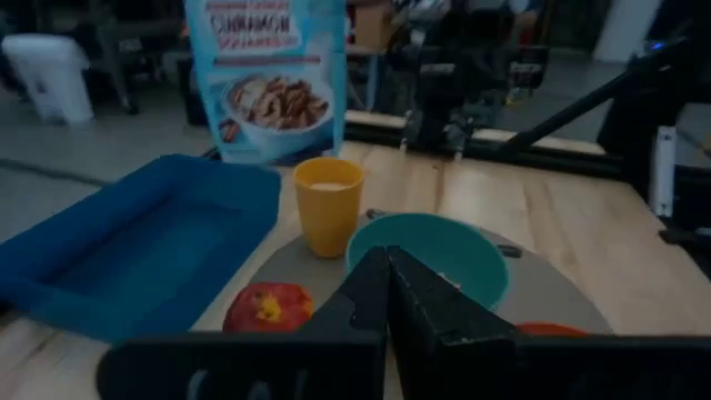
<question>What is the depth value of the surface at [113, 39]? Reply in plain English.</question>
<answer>In camera coordinates, the surface at [113, 39] has a depth of 3.017 m.</answer>
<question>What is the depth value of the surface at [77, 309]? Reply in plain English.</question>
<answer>In camera coordinates, the surface at [77, 309] has a depth of 0.296 m.</answer>
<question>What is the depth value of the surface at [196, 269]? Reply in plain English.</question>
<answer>In camera coordinates, the surface at [196, 269] has a depth of 0.328 m.</answer>
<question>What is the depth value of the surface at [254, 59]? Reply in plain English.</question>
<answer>In camera coordinates, the surface at [254, 59] has a depth of 0.547 m.</answer>
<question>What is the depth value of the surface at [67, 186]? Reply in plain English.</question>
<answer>In camera coordinates, the surface at [67, 186] has a depth of 2.204 m.</answer>
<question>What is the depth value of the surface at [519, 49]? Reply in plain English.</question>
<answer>In camera coordinates, the surface at [519, 49] has a depth of 0.497 m.</answer>
